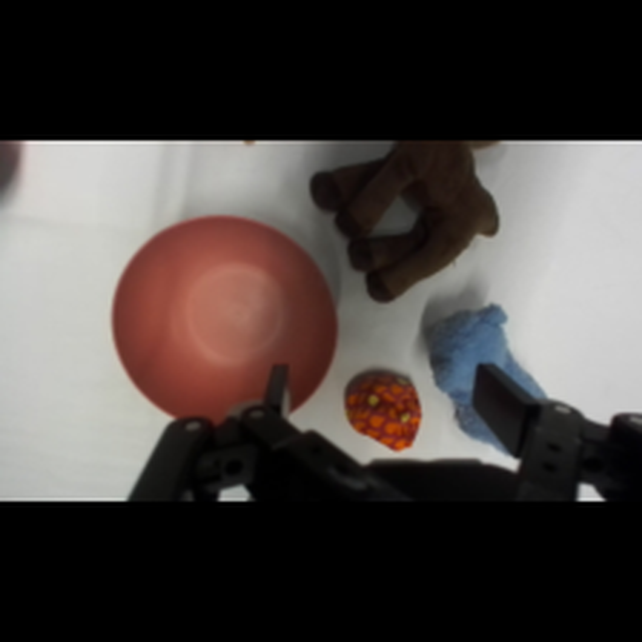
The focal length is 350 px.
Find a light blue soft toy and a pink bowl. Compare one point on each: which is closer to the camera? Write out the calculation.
Light blue soft toy: at (462, 342), depth: about 27.5 cm
Pink bowl: at (204, 313), depth: about 32.8 cm
Depths: 27.5 < 32.8
Closer to the camera: light blue soft toy
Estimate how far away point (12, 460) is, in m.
0.36
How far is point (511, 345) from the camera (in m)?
0.35
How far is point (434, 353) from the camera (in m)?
0.29
